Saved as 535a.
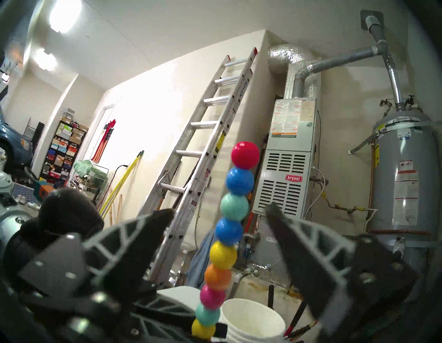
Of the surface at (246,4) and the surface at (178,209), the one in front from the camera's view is the surface at (178,209).
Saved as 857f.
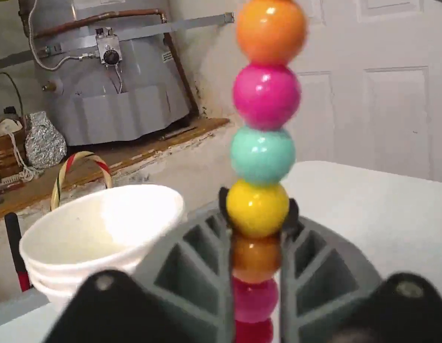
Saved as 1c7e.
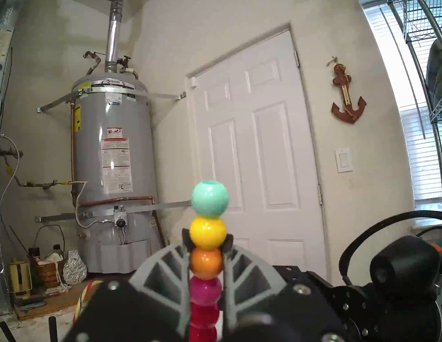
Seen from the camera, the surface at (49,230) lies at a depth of 5 feet.
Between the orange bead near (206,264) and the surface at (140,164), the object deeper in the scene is the surface at (140,164).
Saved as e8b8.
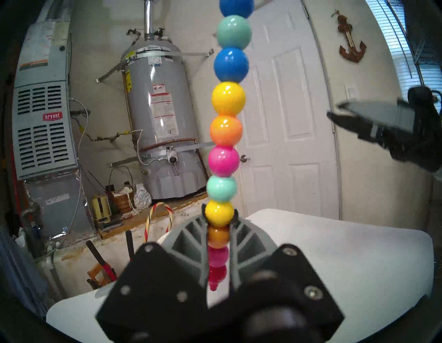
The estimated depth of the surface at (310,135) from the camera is 4 feet.
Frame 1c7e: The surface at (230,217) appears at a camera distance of 5 feet.
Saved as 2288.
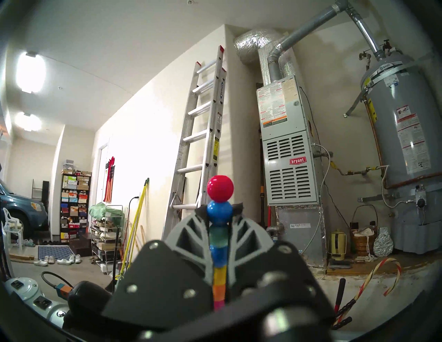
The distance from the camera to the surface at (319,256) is 4 feet.
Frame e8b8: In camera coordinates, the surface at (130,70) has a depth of 4 feet.
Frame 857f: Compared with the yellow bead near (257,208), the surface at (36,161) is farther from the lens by 4 feet.
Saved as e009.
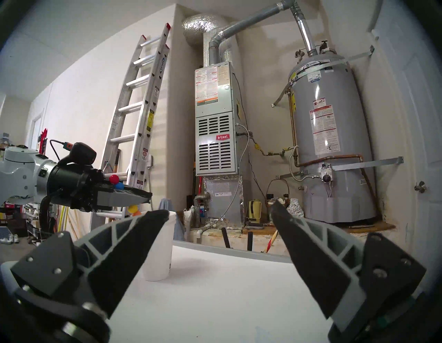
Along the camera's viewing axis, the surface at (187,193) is 6 feet out.
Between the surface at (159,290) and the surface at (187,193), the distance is 5 feet.
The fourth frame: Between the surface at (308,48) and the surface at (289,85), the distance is 1 foot.
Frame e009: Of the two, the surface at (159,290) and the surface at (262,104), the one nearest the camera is the surface at (159,290).
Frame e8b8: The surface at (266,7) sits 3 feet from the camera.
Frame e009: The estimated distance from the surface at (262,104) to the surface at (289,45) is 3 feet.
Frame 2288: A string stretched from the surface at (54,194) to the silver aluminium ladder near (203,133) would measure 14 feet.
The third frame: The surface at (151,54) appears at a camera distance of 7 feet.
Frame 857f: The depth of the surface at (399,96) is 4 feet.
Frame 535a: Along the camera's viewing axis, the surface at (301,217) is 4 feet out.
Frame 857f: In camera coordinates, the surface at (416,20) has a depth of 3 feet.
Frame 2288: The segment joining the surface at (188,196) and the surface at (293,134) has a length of 4 feet.
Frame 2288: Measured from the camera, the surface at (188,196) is 6 feet away.
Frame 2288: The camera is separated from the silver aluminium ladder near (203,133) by 5 feet.
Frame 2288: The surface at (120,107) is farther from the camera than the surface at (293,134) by 7 feet.
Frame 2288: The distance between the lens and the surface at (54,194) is 11 feet.
